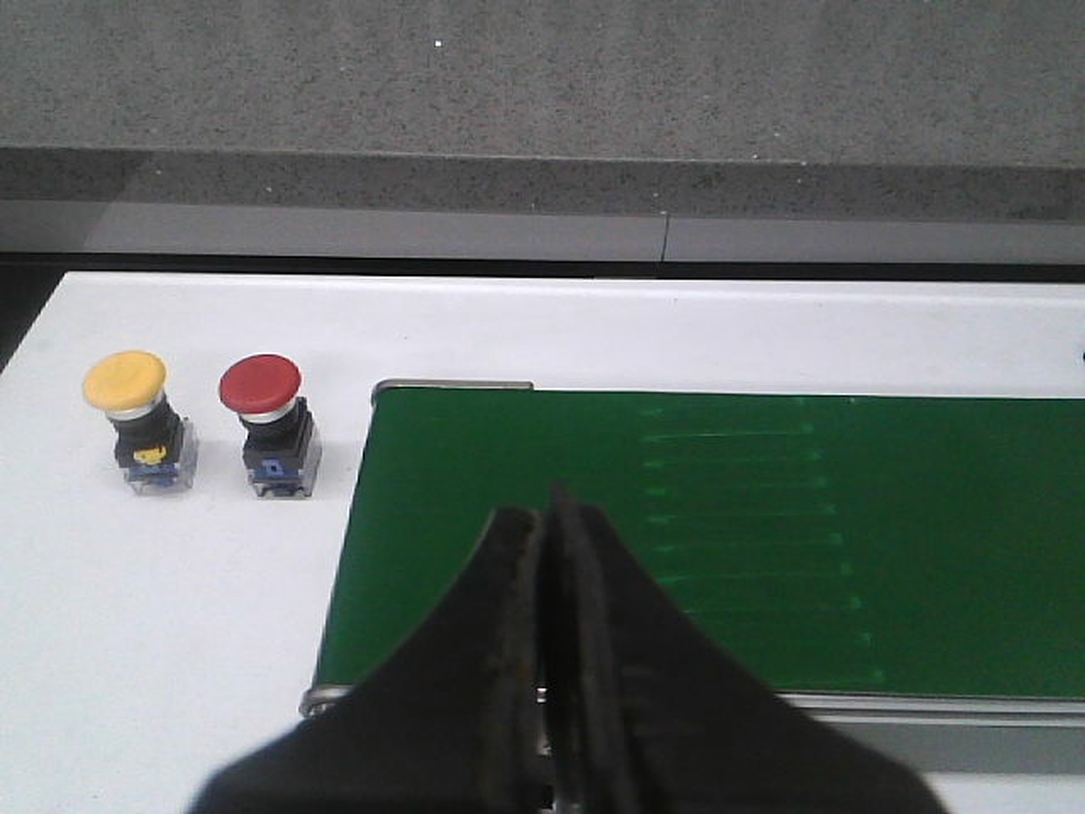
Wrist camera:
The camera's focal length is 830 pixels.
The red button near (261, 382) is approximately 4 centimeters in width.
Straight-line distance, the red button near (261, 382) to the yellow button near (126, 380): 7 centimeters.
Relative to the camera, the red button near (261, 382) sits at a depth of 40 centimeters.
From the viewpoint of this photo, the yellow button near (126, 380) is 41 centimeters away.
